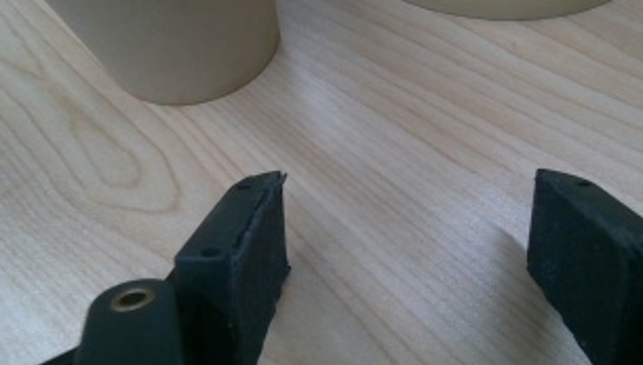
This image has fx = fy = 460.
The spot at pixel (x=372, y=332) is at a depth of 10 centimetres.
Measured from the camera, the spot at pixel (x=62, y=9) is 11 centimetres away.
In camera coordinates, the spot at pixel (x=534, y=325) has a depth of 10 centimetres.
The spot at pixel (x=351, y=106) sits 13 centimetres from the camera.
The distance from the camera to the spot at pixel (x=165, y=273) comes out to 11 centimetres.
